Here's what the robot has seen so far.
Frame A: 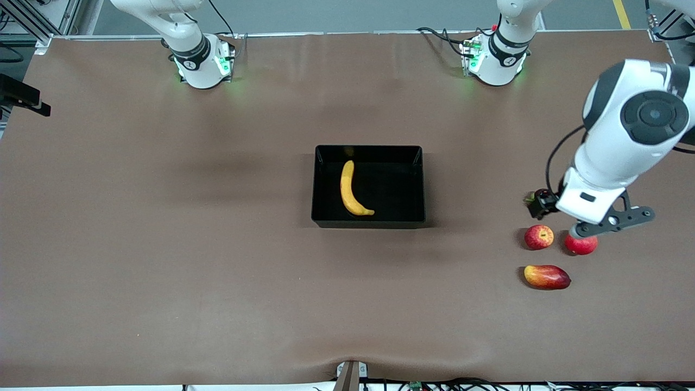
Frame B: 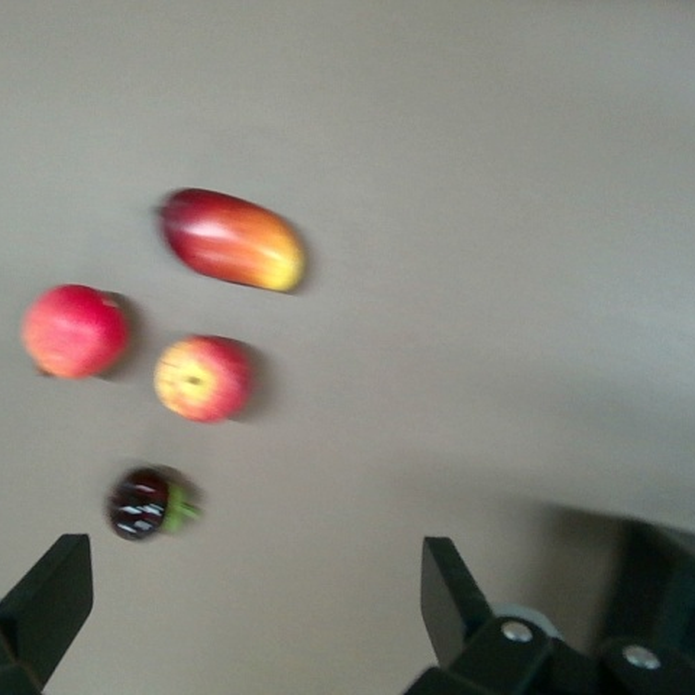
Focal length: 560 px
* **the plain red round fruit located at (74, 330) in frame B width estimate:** 0.080 m
